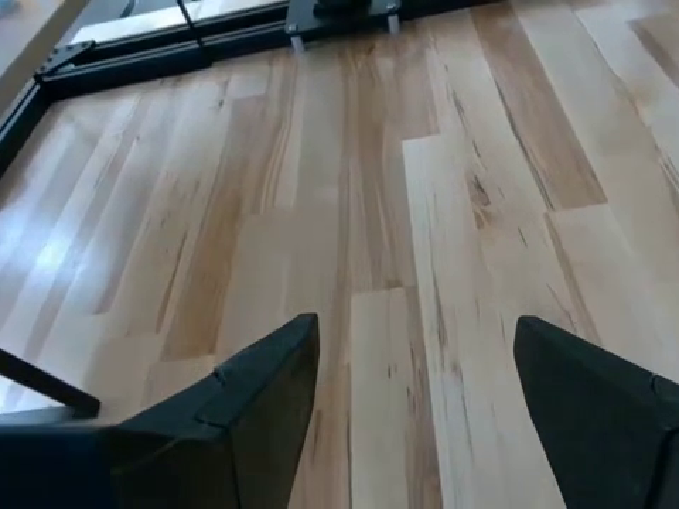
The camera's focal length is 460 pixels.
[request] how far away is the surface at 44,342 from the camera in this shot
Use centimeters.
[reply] 33.9 cm.
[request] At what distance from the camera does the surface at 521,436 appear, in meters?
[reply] 0.217 m.
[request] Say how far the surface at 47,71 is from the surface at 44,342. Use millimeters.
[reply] 386 mm.
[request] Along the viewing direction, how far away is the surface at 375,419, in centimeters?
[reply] 24.2 cm.
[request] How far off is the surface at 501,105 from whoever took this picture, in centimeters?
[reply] 37.1 cm.
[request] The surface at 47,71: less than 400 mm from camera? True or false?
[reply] False.
